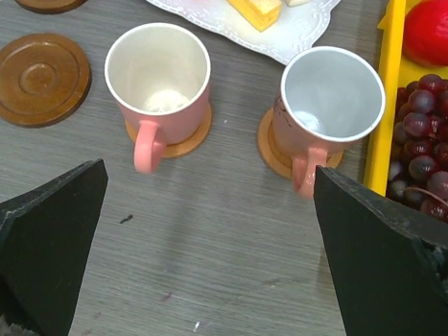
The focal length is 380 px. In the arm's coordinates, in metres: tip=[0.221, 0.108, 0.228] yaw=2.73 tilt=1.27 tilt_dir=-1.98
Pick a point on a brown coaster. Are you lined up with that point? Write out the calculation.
Brown coaster: at (38, 76)
Where the gripper would land if lowered straight down: (210, 237)
Gap right in the picture ~ -0.185 m
Gap up in the picture ~ 0.163 m
Picture right, in the arm's axes = (cos(yaw), sin(yaw)) = (cos(2.73), sin(2.73)) = (-0.916, 0.400)
Picture up, in the arm's axes = (-sin(yaw), cos(yaw)) = (-0.400, -0.916)
Move = gap right * picture right + gap up * picture up = -0.185 * (-0.916, 0.400) + 0.163 * (-0.400, -0.916) = (0.104, -0.223) m
Goal = tip + move = (0.221, 0.108) + (0.104, -0.223) = (0.325, -0.115) m
Length of the move = sqrt(0.104**2 + (-0.223)**2) = 0.246 m
Lined up (within 0.02 m)? 0.246 >= 0.02, so no
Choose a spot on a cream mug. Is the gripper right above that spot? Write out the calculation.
Cream mug: at (158, 63)
Where the gripper would land if lowered straight down: (210, 237)
Gap right in the picture ~ -0.048 m
Gap up in the picture ~ 0.143 m
Picture right, in the arm's axes = (cos(yaw), sin(yaw)) = (cos(2.73), sin(2.73)) = (-0.916, 0.400)
Picture up, in the arm's axes = (-sin(yaw), cos(yaw)) = (-0.400, -0.916)
Move = gap right * picture right + gap up * picture up = -0.048 * (-0.916, 0.400) + 0.143 * (-0.400, -0.916) = (-0.013, -0.150) m
Goal = tip + move = (0.221, 0.108) + (-0.013, -0.150) = (0.208, -0.042) m
Length of the move = sqrt((-0.013)**2 + (-0.150)**2) = 0.151 m
Lined up (within 0.02 m)? 0.151 >= 0.02, so no
